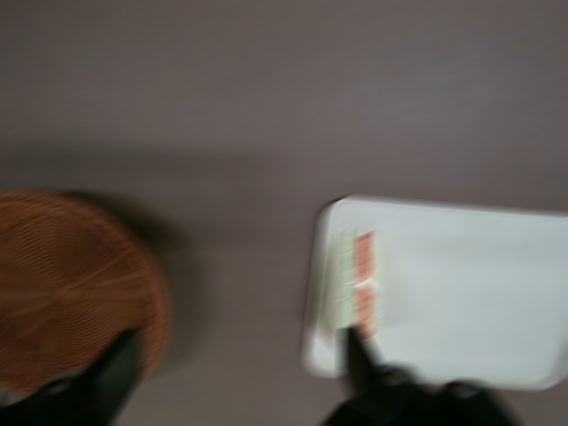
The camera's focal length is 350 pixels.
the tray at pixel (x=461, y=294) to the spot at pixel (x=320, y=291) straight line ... 19.5 cm
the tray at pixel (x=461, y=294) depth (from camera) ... 47.4 cm
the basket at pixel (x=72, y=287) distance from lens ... 46.0 cm
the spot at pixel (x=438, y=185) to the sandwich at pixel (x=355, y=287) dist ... 16.8 cm
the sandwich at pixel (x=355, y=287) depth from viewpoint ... 42.1 cm
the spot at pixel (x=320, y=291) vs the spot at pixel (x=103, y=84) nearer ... The spot at pixel (x=103, y=84)
